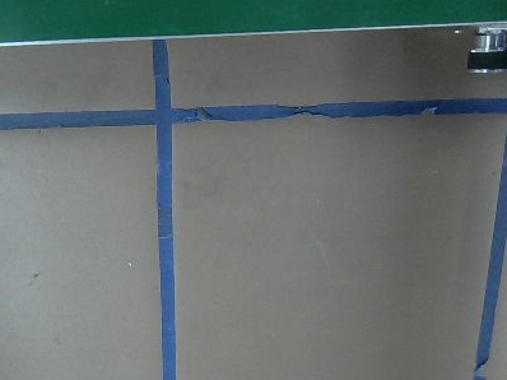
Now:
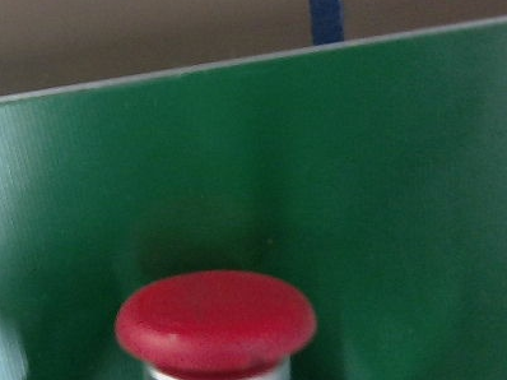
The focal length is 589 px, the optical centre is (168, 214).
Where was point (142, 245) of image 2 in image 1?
out of view
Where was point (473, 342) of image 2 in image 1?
out of view
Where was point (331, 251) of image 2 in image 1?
out of view
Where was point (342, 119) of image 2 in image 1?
out of view
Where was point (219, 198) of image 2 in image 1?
out of view
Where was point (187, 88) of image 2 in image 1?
out of view
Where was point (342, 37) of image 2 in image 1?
out of view
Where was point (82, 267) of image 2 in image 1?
out of view
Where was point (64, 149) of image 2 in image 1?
out of view
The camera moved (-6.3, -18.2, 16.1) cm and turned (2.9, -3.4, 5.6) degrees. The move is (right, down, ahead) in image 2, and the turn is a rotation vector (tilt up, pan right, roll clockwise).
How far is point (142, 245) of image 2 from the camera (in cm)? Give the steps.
In image 1: out of view, so can't triangulate
Depth by eye: about 13.1 cm
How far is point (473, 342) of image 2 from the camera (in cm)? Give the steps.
In image 1: out of view, so can't triangulate
Depth by eye: about 13.5 cm
